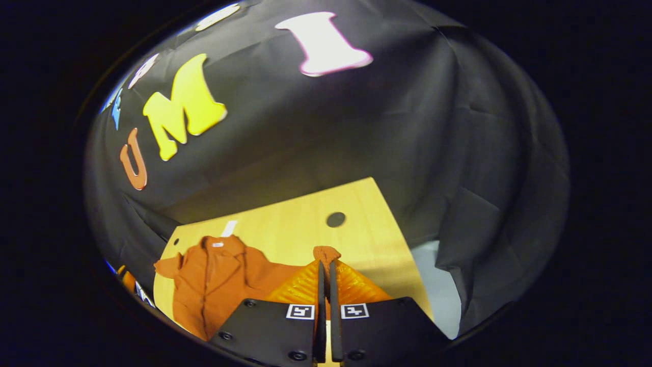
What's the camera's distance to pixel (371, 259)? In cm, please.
29.0cm
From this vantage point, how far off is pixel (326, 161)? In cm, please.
47.9cm
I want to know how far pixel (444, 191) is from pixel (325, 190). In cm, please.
51.9cm
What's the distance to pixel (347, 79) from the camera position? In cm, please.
33.4cm
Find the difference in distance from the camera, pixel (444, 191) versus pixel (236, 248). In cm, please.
19.4cm
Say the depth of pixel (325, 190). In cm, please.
53.0cm
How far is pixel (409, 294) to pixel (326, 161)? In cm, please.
43.5cm
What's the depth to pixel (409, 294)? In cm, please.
19.8cm
